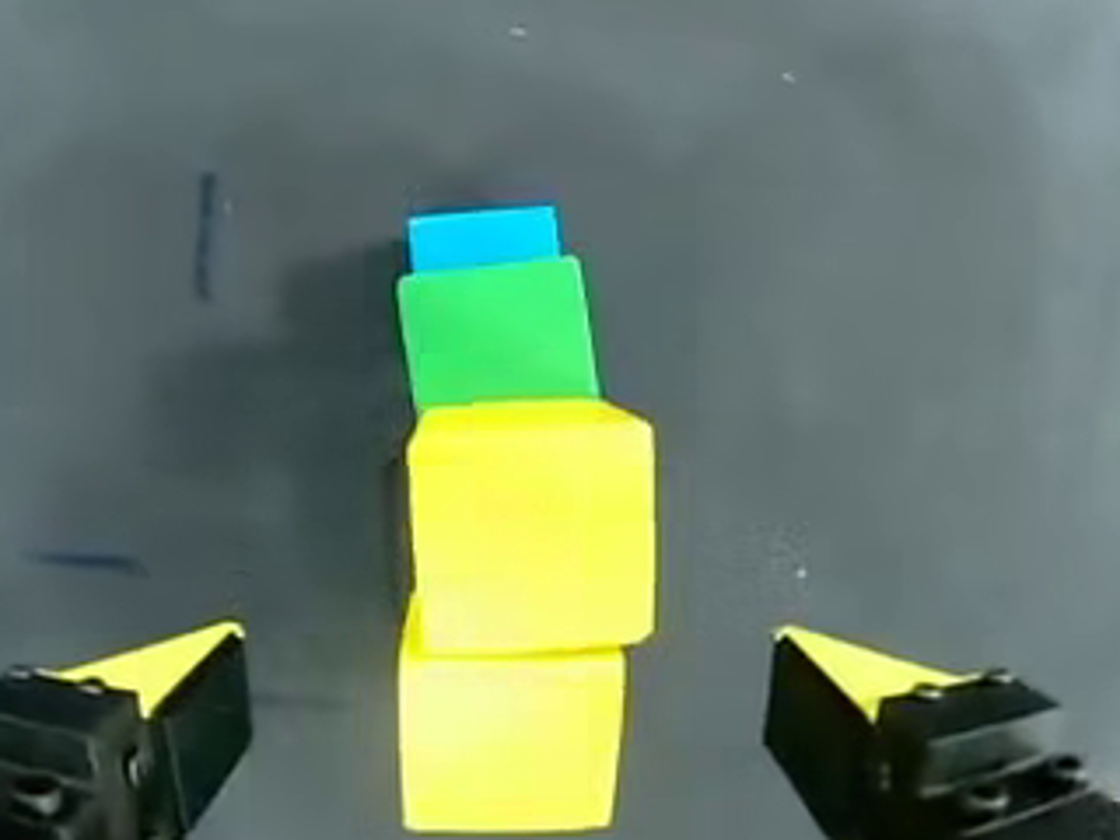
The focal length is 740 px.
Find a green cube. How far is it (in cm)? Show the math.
Position in the image: (491, 334)
Opposite edges: (406, 346), (591, 326)
Span in the image = sqrt((591 - 406)^2 + (346 - 326)^2) = 186 px
Physical span: about 3.0 cm
Distance from the camera = focal length * physical span / span in the image = 740 * 3.0 / 186 = 11.9 cm
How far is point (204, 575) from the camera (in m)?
0.176
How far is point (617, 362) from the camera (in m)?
0.181
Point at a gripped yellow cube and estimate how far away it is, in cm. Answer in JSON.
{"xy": [509, 740], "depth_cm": 9.3}
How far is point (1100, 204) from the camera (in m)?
0.192
